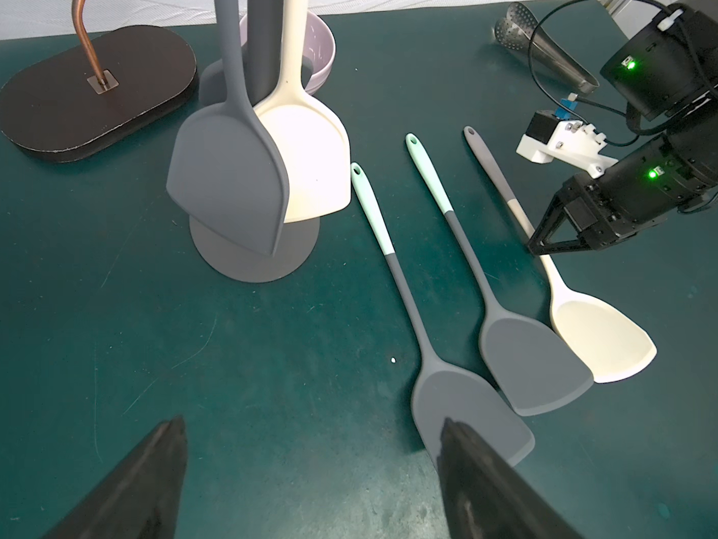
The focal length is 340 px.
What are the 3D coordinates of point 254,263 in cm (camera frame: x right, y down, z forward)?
(-10.8, -0.6, 34.0)

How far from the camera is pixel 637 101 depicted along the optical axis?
29.2cm

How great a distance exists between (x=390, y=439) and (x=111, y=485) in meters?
0.291

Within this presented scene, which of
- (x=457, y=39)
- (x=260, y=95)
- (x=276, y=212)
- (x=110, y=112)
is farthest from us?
(x=457, y=39)

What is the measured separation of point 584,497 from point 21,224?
591 mm

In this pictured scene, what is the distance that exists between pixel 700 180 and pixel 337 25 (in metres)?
0.440

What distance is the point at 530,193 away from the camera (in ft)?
1.544

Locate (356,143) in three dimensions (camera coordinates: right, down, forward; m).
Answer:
(-0.005, -0.148, 0.425)

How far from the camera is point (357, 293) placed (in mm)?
364

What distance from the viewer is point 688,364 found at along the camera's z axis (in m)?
0.447

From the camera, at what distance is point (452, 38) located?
21.04 inches

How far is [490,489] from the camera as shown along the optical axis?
0.274ft

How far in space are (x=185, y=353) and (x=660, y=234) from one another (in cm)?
59.7

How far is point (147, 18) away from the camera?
0.394 metres

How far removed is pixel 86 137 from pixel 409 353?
0.392 m

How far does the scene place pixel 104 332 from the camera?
28.5cm

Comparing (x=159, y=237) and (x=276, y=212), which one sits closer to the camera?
(x=276, y=212)

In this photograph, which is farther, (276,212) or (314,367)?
(314,367)

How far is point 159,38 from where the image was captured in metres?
0.373

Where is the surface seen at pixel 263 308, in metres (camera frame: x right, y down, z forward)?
(-0.096, 0.036, 0.332)

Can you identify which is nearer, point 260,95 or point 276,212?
point 260,95

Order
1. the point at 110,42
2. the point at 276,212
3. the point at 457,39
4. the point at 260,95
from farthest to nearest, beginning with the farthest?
the point at 457,39, the point at 110,42, the point at 276,212, the point at 260,95

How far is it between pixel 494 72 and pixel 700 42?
1.008ft
